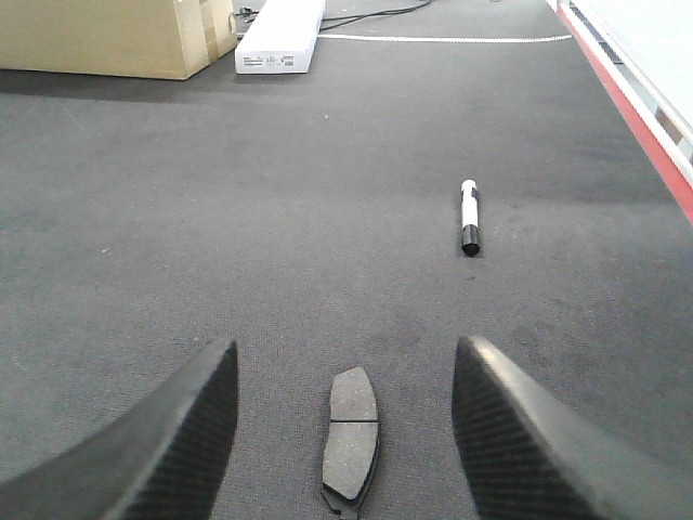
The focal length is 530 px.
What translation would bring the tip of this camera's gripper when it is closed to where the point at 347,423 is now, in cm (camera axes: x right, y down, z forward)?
(0.1, 9.3, 24.9)

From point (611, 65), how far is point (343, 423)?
3.050ft

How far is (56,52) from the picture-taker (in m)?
1.04

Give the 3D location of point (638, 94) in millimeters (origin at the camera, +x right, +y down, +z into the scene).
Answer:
(480, -245, 890)

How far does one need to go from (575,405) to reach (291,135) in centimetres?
55.4

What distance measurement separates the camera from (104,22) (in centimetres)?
98.8

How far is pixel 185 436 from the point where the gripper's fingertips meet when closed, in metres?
0.04

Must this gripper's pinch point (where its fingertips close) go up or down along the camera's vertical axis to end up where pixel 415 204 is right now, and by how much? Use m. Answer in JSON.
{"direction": "up", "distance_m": 0.076}

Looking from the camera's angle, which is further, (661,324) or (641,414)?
(661,324)

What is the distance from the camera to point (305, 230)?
1.934 feet

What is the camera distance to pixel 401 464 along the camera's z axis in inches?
14.02

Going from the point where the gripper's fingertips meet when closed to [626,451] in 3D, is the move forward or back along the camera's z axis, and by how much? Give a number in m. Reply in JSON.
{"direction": "back", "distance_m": 0.045}

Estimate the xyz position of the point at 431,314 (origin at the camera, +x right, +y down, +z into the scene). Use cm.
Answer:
(7.5, 6.3, 47.2)

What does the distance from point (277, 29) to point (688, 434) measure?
102.4 centimetres

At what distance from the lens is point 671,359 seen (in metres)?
0.42

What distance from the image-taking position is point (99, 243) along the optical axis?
22.75 inches

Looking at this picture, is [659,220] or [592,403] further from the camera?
[659,220]

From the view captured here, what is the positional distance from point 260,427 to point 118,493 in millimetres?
336

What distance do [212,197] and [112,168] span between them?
172 millimetres

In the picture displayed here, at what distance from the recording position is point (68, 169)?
724mm

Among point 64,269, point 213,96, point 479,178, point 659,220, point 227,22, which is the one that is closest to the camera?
point 64,269

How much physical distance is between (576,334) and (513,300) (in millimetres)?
59

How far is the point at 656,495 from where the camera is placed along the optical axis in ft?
0.21

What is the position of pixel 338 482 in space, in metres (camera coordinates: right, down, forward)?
(-0.005, 0.148, 0.333)

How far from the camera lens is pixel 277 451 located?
0.37 metres

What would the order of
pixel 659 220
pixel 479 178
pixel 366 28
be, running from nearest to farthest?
1. pixel 659 220
2. pixel 479 178
3. pixel 366 28

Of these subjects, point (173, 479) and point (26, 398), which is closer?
point (173, 479)
